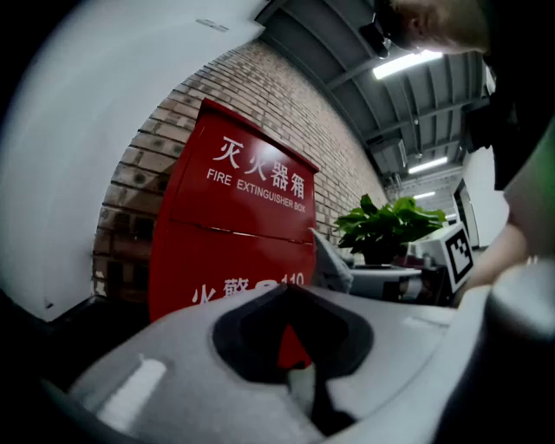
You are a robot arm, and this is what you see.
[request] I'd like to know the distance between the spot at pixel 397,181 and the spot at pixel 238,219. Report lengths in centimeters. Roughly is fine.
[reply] 456
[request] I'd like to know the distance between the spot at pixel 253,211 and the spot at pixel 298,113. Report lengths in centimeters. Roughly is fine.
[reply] 99
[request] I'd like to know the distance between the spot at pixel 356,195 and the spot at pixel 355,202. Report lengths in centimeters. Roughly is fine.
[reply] 12
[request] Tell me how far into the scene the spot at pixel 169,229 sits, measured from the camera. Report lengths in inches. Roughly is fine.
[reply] 6
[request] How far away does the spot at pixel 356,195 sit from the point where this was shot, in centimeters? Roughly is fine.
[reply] 128
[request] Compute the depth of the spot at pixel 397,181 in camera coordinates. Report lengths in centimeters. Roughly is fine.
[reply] 299
